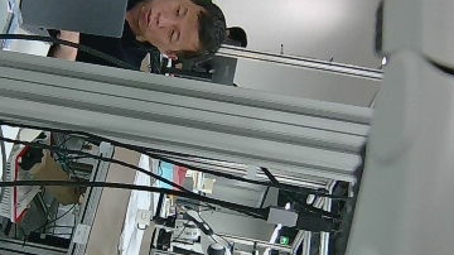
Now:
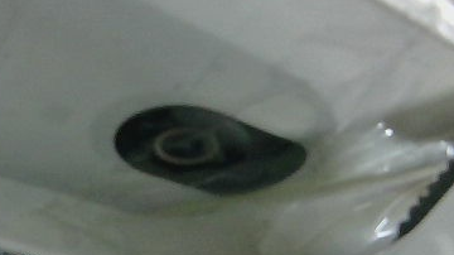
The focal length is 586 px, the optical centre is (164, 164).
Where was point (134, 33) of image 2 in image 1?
out of view
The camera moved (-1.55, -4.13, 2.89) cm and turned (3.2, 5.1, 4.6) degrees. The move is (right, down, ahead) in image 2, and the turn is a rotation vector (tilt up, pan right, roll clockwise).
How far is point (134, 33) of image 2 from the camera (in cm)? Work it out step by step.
In image 1: out of view, so can't triangulate
Estimated depth ≈ 8.3 cm
